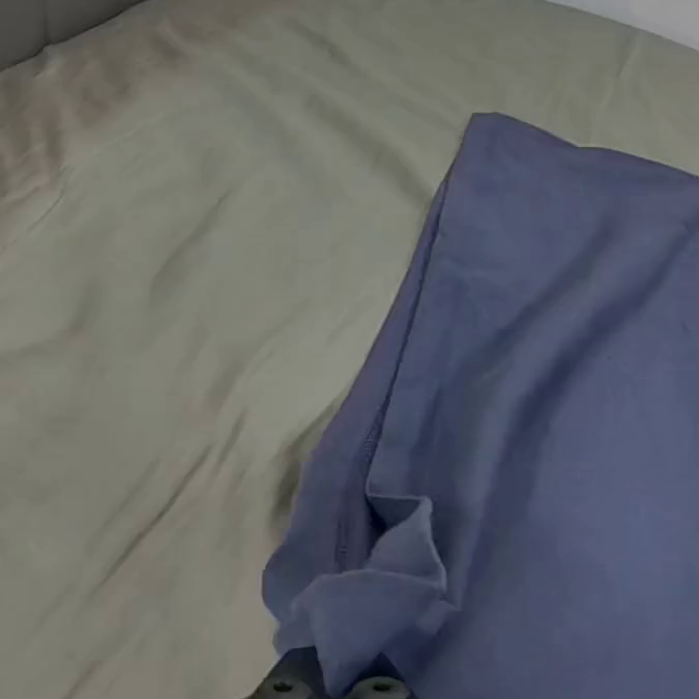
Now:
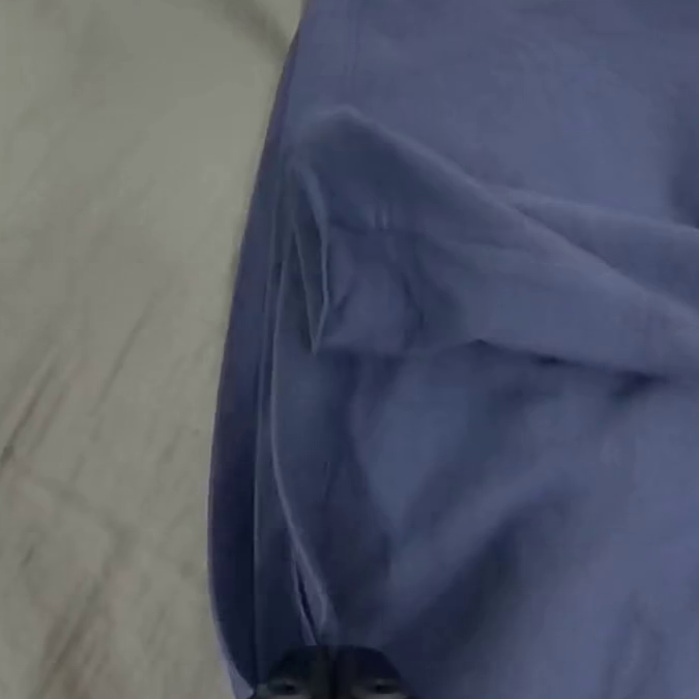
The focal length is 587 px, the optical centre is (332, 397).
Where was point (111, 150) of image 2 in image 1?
[333, 238]
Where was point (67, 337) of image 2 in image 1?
[307, 315]
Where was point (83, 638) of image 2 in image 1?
[297, 447]
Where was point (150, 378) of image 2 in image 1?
[353, 341]
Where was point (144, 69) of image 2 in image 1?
[351, 203]
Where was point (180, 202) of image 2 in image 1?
[372, 271]
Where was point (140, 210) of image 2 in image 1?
[350, 270]
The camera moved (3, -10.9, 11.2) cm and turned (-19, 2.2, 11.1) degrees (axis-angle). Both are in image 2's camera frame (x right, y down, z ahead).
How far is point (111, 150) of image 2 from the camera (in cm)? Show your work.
Same point in image 1: (333, 238)
Lens distortion: too large to triangulate
Depth by eye ≈ 16.2 cm
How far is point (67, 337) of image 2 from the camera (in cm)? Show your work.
Same point in image 1: (307, 315)
Lens distortion: too large to triangulate
Depth by eye ≈ 14.2 cm
